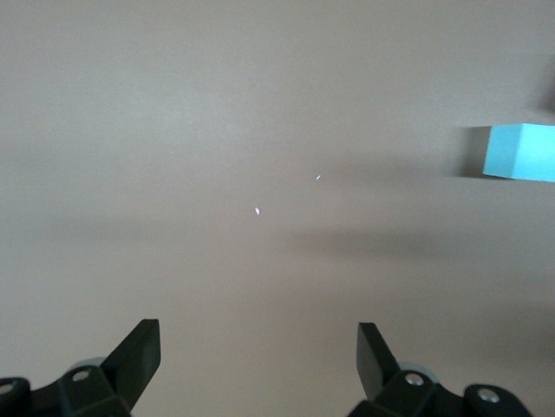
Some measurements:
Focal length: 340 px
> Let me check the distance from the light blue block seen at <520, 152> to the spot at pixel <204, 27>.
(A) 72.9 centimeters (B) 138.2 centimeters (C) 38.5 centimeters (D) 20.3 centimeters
C
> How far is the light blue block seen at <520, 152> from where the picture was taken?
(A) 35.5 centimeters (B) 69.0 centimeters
A
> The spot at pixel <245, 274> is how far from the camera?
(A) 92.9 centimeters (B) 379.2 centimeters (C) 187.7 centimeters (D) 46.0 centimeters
D
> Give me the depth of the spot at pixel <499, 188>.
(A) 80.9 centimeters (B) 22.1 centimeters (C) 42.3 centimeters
C
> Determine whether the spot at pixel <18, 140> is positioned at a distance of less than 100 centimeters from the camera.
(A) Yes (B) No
A
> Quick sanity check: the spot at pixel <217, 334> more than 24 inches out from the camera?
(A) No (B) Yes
A
